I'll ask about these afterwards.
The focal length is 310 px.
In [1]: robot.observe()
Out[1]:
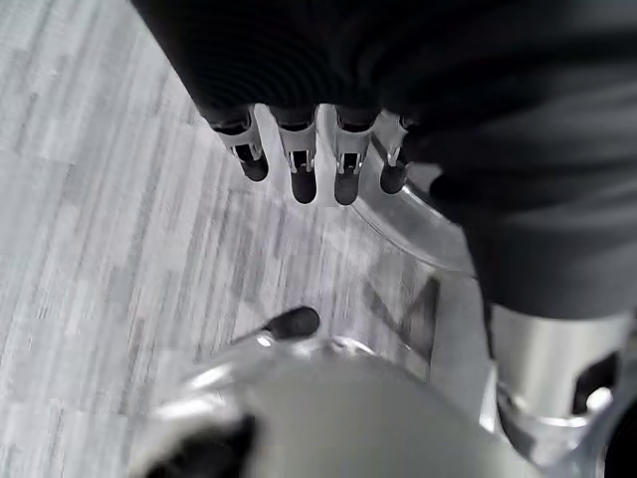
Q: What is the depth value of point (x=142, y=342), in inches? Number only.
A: 22.3
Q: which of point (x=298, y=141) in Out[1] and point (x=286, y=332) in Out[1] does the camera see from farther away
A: point (x=286, y=332) in Out[1]
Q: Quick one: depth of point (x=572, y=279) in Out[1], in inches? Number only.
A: 2.4
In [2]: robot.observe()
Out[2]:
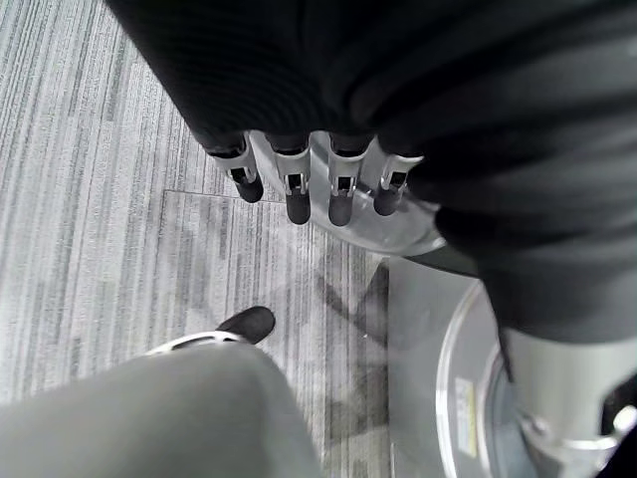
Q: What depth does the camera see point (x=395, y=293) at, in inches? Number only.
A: 23.2
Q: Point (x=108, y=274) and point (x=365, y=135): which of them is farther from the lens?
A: point (x=108, y=274)
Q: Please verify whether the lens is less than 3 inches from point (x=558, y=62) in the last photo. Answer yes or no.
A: yes
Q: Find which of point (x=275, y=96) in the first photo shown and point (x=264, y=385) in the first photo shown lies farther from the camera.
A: point (x=264, y=385) in the first photo shown
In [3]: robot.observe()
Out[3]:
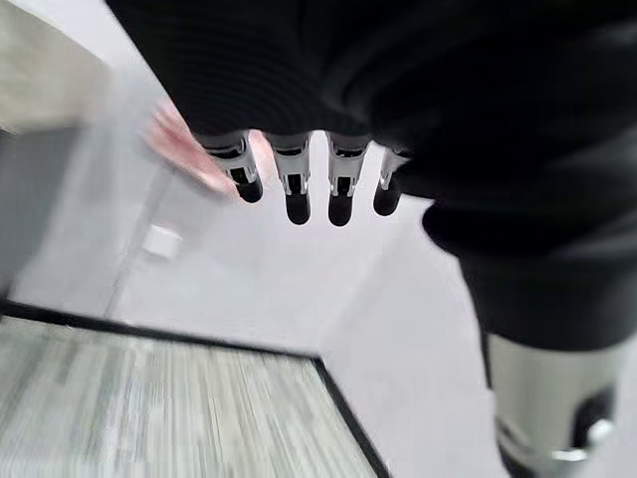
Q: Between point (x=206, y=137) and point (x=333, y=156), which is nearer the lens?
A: point (x=206, y=137)
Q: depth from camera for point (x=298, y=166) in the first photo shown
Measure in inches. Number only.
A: 6.0
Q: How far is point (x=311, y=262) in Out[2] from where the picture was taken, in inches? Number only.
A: 25.0
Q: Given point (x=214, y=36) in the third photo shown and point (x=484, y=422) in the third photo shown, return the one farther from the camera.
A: point (x=484, y=422) in the third photo shown
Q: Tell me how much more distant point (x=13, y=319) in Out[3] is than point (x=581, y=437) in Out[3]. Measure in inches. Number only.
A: 27.3
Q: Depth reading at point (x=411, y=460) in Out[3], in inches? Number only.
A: 32.7
